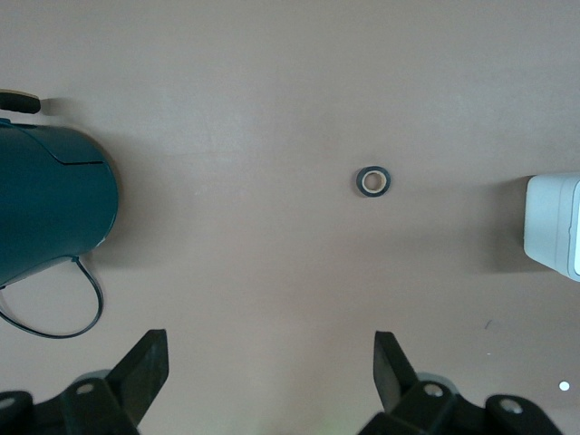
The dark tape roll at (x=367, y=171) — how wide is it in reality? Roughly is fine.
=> 0.06 m
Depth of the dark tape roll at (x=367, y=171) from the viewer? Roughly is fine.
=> 0.59 m
